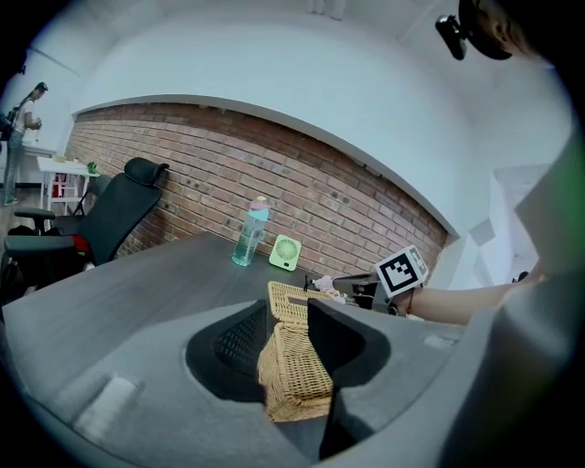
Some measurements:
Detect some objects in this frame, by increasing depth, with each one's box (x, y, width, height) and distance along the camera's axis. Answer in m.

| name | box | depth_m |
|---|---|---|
| white marker cube | [376, 245, 53, 53] | 0.187 |
| clear water bottle | [232, 197, 37, 69] | 0.493 |
| small plush toy | [309, 275, 37, 28] | 0.522 |
| green portable fan | [269, 235, 33, 36] | 0.688 |

